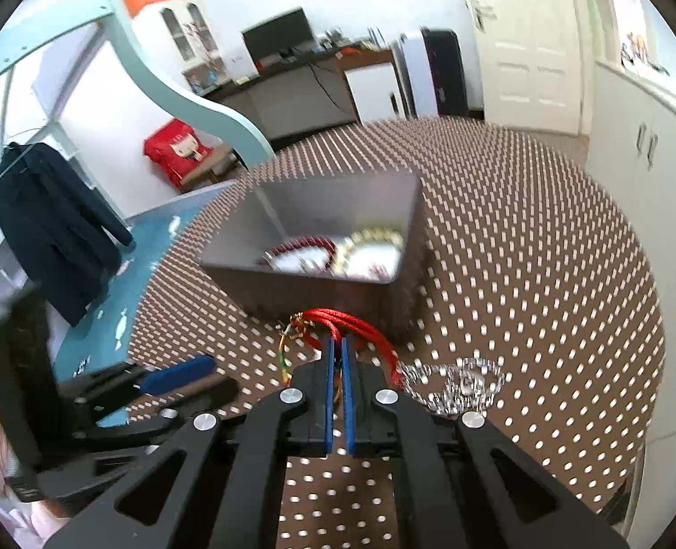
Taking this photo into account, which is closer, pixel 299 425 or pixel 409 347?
pixel 299 425

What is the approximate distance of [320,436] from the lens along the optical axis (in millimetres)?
65

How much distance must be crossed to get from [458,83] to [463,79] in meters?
0.040

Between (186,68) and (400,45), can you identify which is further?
(186,68)

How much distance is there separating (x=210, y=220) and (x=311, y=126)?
7.011ft

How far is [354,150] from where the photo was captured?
36.3 centimetres

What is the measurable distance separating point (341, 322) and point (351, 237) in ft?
0.400

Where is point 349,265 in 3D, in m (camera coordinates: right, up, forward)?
(0.010, 0.007, 0.225)

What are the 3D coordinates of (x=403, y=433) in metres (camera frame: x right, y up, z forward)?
(0.017, -0.041, 0.062)

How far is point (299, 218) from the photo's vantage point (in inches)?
9.61

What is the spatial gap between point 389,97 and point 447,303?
4.853ft

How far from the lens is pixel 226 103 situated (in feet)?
6.031

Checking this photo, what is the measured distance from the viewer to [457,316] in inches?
6.77

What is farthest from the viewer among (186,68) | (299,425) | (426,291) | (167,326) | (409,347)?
(186,68)

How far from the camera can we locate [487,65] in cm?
125.3

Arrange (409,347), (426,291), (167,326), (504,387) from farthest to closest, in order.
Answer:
(167,326) → (426,291) → (409,347) → (504,387)

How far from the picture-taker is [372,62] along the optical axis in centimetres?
111.1

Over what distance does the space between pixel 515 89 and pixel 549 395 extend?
212.4 cm

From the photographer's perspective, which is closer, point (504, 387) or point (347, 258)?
point (504, 387)

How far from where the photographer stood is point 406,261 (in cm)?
14.1

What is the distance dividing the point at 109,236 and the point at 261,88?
66.59 inches

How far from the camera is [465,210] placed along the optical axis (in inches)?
9.07

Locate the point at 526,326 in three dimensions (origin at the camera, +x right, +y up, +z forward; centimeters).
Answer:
(12.3, -3.4, 14.9)
